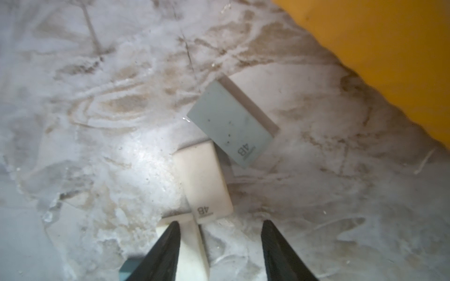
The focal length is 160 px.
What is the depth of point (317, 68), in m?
0.088
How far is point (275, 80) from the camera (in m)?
0.090
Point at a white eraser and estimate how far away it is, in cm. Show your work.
Pixel: (196, 160)
Edges: (192, 146), (214, 219)
Size in the image = sqrt((214 - 192)^2 + (219 - 146)^2) = 76 px
True size ≈ 4.4 cm
Distance from the camera = focal length * true size / size in the image = 160 * 4.4 / 76 = 9.3 cm
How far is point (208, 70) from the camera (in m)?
0.090
